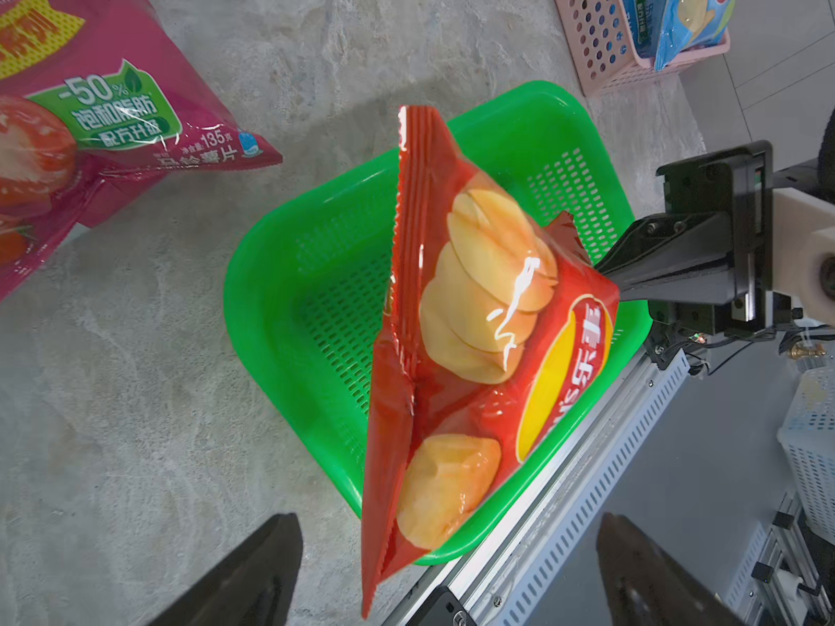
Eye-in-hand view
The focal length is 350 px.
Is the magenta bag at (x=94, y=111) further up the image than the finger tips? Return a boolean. true
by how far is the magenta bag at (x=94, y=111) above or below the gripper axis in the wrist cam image up: 100 mm
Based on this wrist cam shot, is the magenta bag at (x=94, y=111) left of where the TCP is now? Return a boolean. true
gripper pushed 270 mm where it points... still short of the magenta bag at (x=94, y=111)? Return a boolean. false
